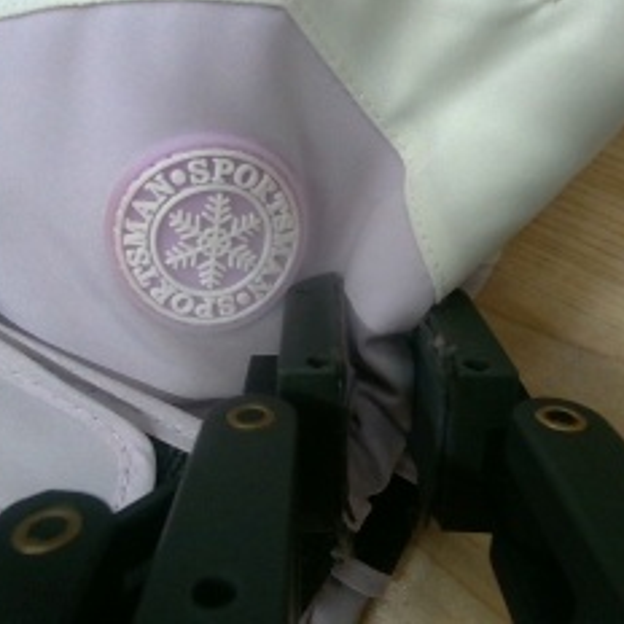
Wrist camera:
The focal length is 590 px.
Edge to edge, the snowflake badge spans 2.8 cm.
